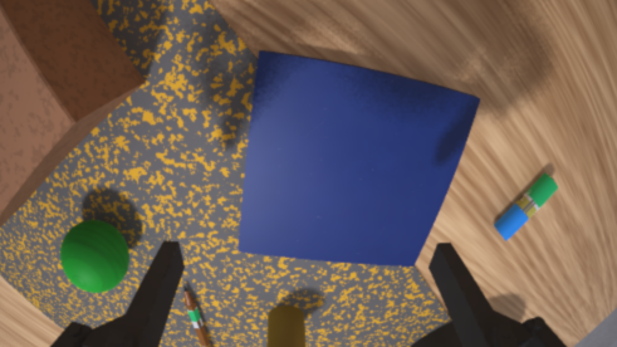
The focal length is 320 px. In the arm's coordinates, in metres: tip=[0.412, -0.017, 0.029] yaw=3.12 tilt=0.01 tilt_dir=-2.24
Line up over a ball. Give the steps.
Ball: pixel (94, 255)
Where the gripper would land: (304, 193)
Gap right in the picture ≈ -0.107 m
Gap up in the picture ≈ -0.024 m
Picture right, in the arm's axes = (cos(yaw), sin(yaw)) = (cos(3.12), sin(3.12)) = (-1.000, 0.022)
Picture up, in the arm's axes = (-sin(yaw), cos(yaw)) = (-0.022, -1.000)
Move = gap right * picture right + gap up * picture up = -0.107 * (-1.000, 0.022) + (-0.024) * (-0.022, -1.000) = (0.108, 0.022) m
New position = tip + move = (0.412, -0.017) + (0.108, 0.022) = (0.520, 0.005) m
Length of the move = sqrt(0.108^2 + 0.022^2) = 0.110 m
Already lined up (within 0.02 m)? 0.110 >= 0.02, so no
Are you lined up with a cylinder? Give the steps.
Cylinder: pixel (285, 342)
Where the gripper would land: (304, 193)
Gap right in the picture ≈ -0.007 m
Gap up in the picture ≈ -0.093 m
Picture right, in the arm's axes = (cos(yaw), sin(yaw)) = (cos(3.12), sin(3.12)) = (-1.000, 0.022)
Picture up, in the arm's axes = (-sin(yaw), cos(yaw)) = (-0.022, -1.000)
Move = gap right * picture right + gap up * picture up = -0.007 * (-1.000, 0.022) + (-0.093) * (-0.022, -1.000) = (0.009, 0.093) m
New position = tip + move = (0.412, -0.017) + (0.009, 0.093) = (0.421, 0.076) m
Length of the move = sqrt(0.009^2 + 0.093^2) = 0.093 m
Lined up (within 0.02 m)? 0.093 >= 0.02, so no
